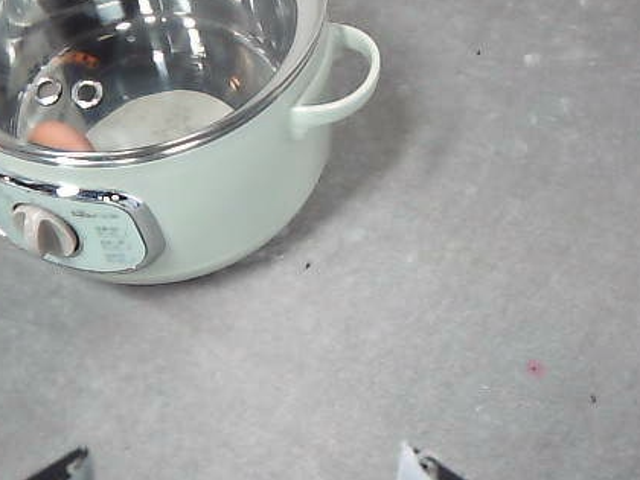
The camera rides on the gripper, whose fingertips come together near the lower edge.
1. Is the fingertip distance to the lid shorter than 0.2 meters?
No
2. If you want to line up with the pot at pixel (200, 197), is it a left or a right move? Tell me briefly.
Looks like left.
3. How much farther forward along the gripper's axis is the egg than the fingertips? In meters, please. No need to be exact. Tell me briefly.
Approx. 0.33 meters.
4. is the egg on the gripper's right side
No
